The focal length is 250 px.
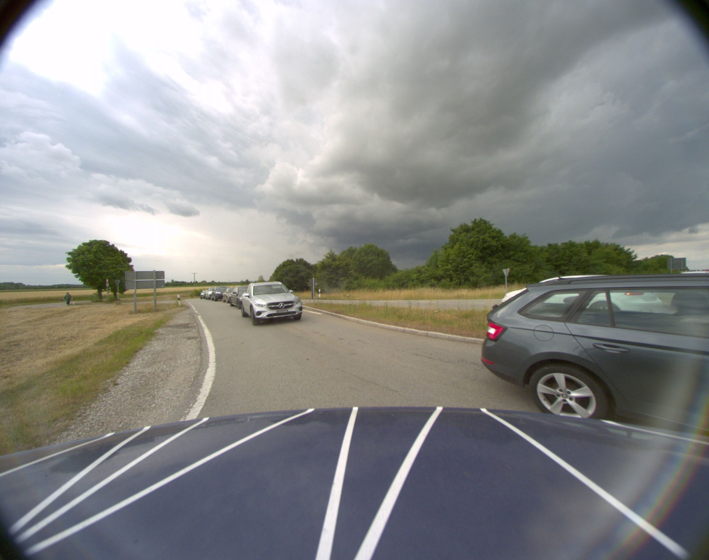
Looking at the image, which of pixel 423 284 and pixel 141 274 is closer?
pixel 141 274

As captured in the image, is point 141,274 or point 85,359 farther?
point 141,274

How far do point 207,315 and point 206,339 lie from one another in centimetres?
753

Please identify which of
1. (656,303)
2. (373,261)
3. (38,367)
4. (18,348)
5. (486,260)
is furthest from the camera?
(373,261)

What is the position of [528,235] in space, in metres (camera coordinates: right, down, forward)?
(22.29, -6.03, 32.06)

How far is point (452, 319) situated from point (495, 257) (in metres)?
28.1

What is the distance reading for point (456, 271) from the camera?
1258 inches

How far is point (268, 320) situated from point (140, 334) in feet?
16.0

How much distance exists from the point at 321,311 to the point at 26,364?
9086mm

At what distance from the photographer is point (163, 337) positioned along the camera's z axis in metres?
8.77

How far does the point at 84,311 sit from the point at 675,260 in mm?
84450

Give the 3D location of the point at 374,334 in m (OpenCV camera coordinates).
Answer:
(0.57, 1.55, 7.53)

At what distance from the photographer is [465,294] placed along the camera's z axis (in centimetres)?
2189

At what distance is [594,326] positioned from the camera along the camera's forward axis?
3202 mm

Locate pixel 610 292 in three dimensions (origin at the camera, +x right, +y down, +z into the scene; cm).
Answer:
(305, 11, 299)

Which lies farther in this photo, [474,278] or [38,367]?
[474,278]

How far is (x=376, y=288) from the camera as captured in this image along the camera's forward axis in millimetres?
32908

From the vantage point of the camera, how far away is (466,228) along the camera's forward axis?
35.1 m

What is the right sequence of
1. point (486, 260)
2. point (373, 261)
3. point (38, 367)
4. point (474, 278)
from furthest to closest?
point (373, 261) → point (486, 260) → point (474, 278) → point (38, 367)

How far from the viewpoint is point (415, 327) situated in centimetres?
734

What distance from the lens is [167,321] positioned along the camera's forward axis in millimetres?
12337

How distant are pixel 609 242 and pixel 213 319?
187 feet

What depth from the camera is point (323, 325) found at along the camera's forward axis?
9.48 m
